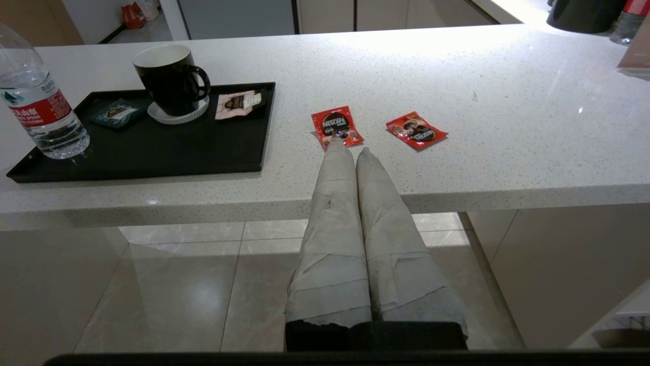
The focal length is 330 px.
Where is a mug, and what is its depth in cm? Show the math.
Position in the image: (168, 71)
Endpoints: (149, 93), (193, 63)
Size in the image = √((193 − 149)² + (93 − 63)²) = 53 px
True size ≈ 8.8 cm
Distance from the camera = focal length × true size / size in the image = 330 × 8.8 / 53 = 54.8 cm
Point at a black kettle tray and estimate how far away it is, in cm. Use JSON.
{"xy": [208, 145], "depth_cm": 51.0}
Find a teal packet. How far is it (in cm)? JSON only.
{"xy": [123, 111], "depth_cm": 58.0}
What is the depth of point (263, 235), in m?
1.443
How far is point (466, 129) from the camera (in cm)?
52.5
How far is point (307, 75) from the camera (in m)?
0.678
